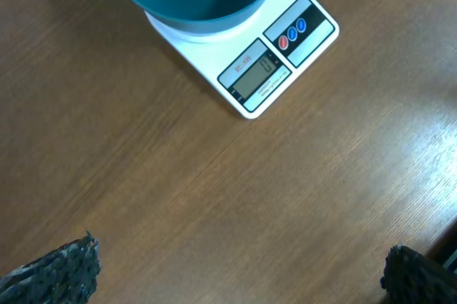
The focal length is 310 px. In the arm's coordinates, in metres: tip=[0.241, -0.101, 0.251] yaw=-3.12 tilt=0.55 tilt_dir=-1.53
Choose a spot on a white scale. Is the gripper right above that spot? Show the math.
White scale: pixel (251, 58)
Spot straight below the gripper: (248, 201)
Error right in the picture ~ 0.001 m
Error up in the picture ~ 0.161 m
Picture right, in the arm's axes = (cos(yaw), sin(yaw)) = (cos(-3.12), sin(-3.12)) = (-1.000, -0.022)
Picture up, in the arm's axes = (-sin(yaw), cos(yaw)) = (0.022, -1.000)
Move = error right * picture right + error up * picture up = 0.001 * (-1.000, -0.022) + 0.161 * (0.022, -1.000) = (0.003, -0.161) m
New position = tip + move = (0.241, -0.101) + (0.003, -0.161) = (0.244, -0.262) m
Distance to move = sqrt(0.003**2 + (-0.161)**2) = 0.161 m
Lined up (within 0.02 m)? 0.161 >= 0.02, so no
